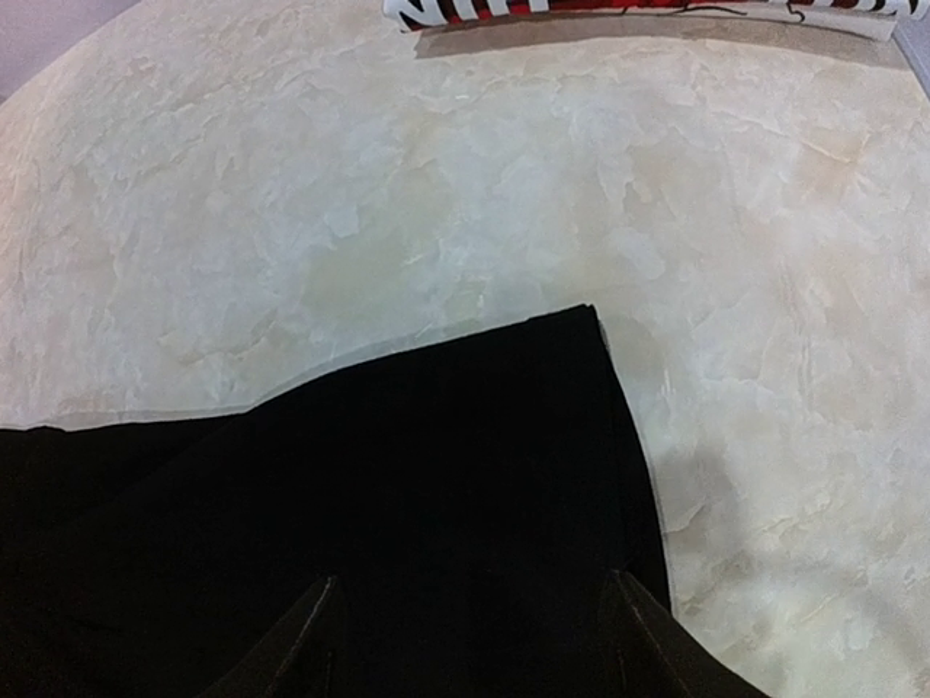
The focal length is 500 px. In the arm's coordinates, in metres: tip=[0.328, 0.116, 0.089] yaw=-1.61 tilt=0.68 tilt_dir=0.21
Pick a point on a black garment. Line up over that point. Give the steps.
Black garment: pixel (462, 479)
Spot straight below the gripper: (516, 537)
Offset right in the picture ≈ -0.020 m
Offset up in the picture ≈ 0.022 m
Picture right, in the arm's axes = (cos(yaw), sin(yaw)) = (cos(-1.61), sin(-1.61)) = (-0.039, -0.999)
Picture up, in the arm's axes = (-sin(yaw), cos(yaw)) = (0.999, -0.039)
Move = offset right * picture right + offset up * picture up = -0.020 * (-0.039, -0.999) + 0.022 * (0.999, -0.039) = (0.023, 0.019) m
New position = tip + move = (0.328, 0.116) + (0.023, 0.019) = (0.351, 0.135) m
Distance to move = sqrt(0.023^2 + 0.019^2) = 0.030 m
Lined up already (within 0.02 m)? 0.030 >= 0.02, so no
